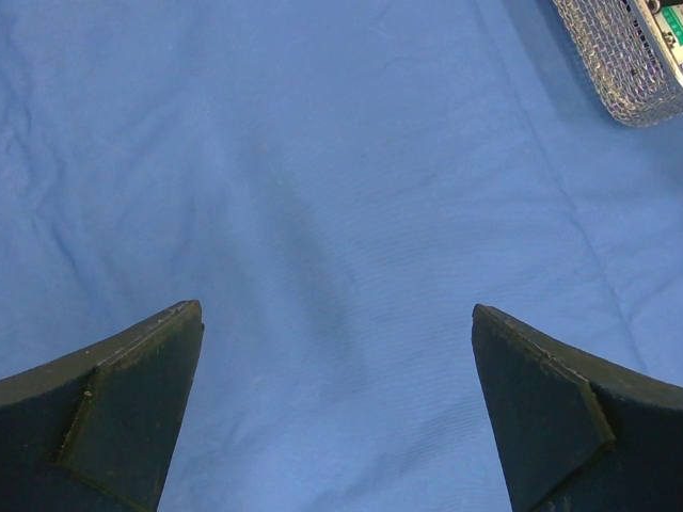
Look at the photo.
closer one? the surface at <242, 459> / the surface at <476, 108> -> The surface at <242, 459>.
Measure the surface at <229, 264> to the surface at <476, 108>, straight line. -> About 7.8 inches.
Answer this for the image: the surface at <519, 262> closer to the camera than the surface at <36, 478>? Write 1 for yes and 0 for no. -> 0
